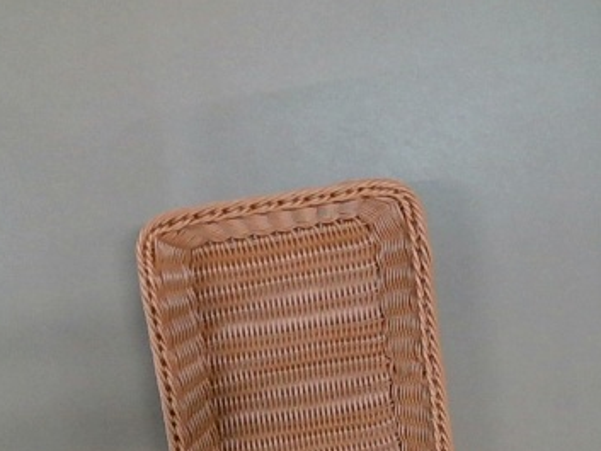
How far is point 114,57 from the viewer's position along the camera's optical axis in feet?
1.999

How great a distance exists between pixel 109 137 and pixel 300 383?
0.289 m

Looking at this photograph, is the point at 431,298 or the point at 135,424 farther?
the point at 135,424

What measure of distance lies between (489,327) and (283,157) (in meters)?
0.251

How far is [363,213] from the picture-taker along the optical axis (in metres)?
0.596

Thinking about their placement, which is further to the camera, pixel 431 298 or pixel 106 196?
pixel 106 196

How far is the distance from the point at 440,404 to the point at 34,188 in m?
0.415

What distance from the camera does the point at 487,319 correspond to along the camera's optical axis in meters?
0.618

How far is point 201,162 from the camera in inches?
24.09

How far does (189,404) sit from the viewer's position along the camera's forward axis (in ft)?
1.904

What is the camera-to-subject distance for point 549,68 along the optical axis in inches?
24.19

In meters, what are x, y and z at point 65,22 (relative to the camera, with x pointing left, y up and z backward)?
(0.212, 0.181, -0.608)

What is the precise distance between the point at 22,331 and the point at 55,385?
0.060 metres

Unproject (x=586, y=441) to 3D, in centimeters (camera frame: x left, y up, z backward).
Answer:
(-27.7, -21.0, -62.1)

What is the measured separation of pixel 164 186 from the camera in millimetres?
612

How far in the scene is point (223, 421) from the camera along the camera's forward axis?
0.617 metres

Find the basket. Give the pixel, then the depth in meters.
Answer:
(295, 378), 0.617 meters
